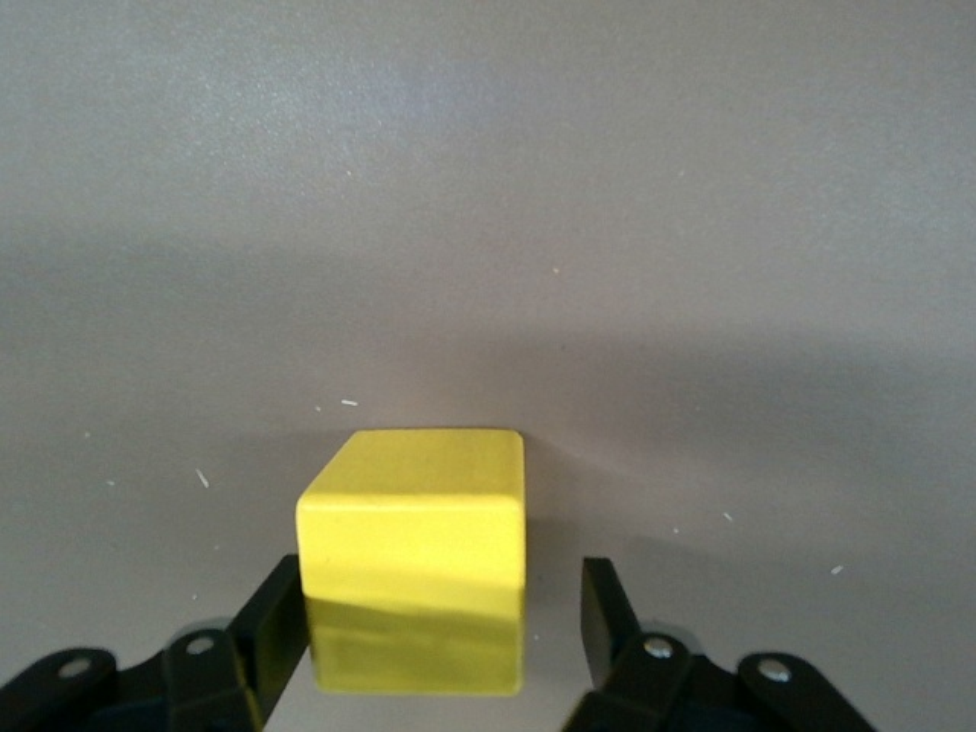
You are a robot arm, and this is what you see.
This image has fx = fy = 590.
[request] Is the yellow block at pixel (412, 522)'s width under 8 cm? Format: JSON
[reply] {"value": true}
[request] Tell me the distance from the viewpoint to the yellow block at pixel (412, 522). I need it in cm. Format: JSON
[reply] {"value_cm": 12.6}
